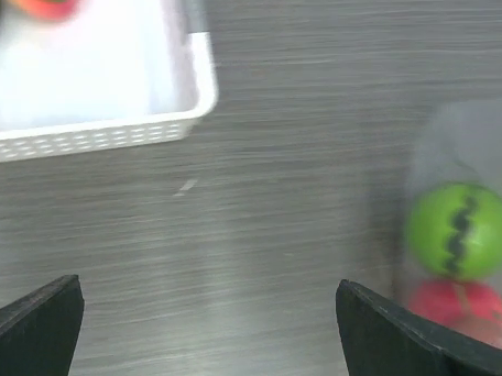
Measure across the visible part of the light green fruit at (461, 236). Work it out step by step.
Physical size ≈ 7.5 cm
Edges: (450, 277), (476, 185)
Size in the image = √((476 − 450)² + (277 − 185)²) = 96 px
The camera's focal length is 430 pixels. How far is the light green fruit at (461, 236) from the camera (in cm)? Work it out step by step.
Depth = focal length × physical size / size in the image = 430 × 7.5 / 96 = 33.6 cm
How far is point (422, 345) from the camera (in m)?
0.088
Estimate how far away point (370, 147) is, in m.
0.429
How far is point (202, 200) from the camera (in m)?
0.396
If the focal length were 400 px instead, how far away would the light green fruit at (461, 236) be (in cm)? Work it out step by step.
Depth = focal length × physical size / size in the image = 400 × 7.5 / 96 = 31.2 cm
